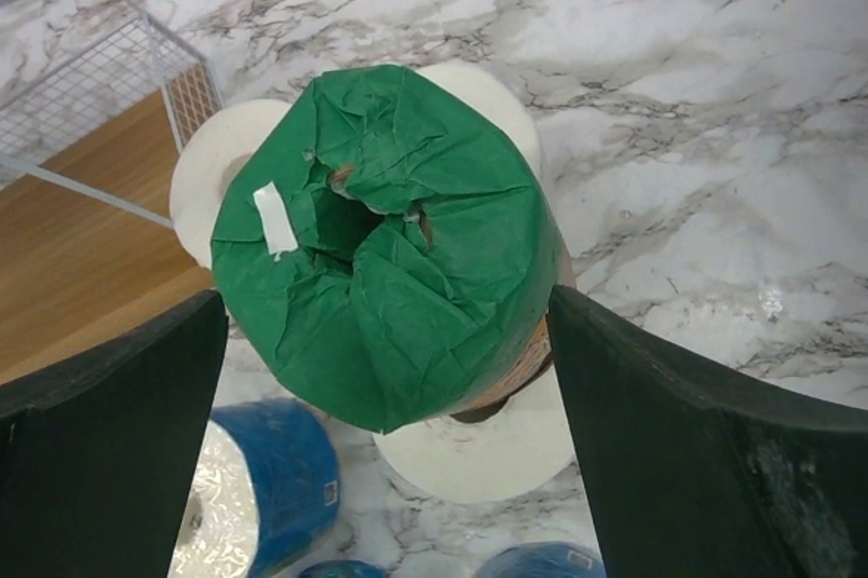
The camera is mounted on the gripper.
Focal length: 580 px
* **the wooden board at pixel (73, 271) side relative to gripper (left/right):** left
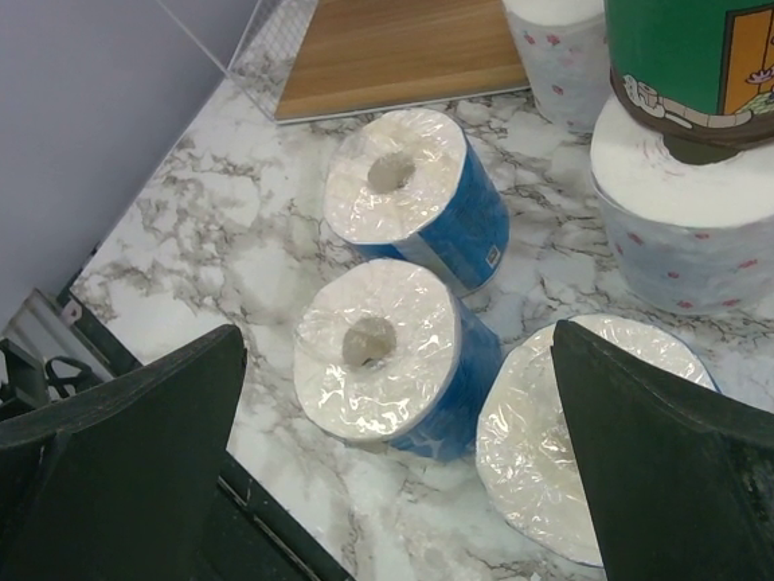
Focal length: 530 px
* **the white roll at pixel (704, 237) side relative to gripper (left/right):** right
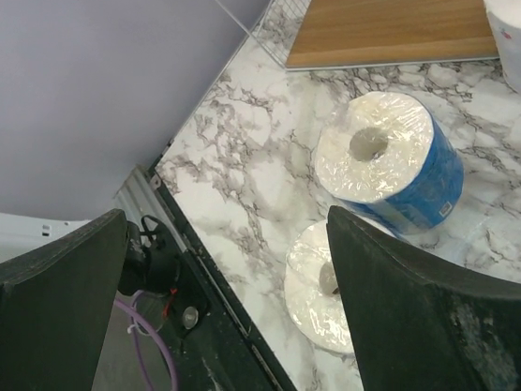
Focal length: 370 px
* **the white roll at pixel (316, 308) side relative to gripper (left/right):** right
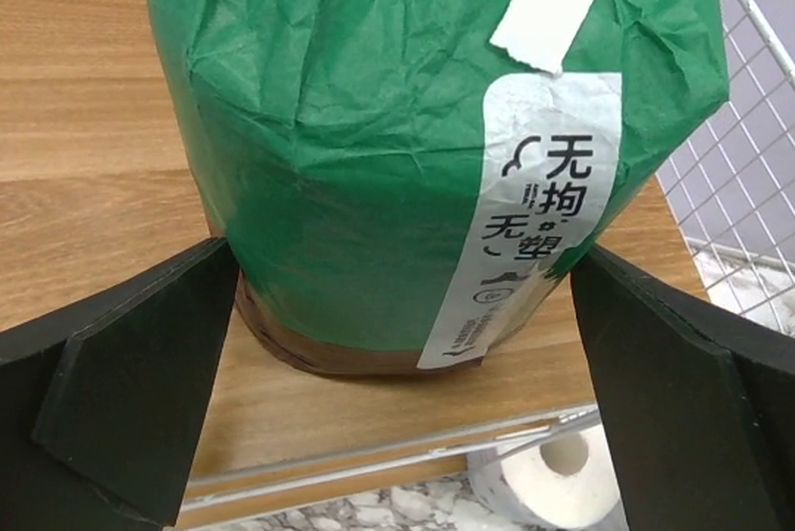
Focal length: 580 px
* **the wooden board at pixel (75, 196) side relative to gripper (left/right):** left
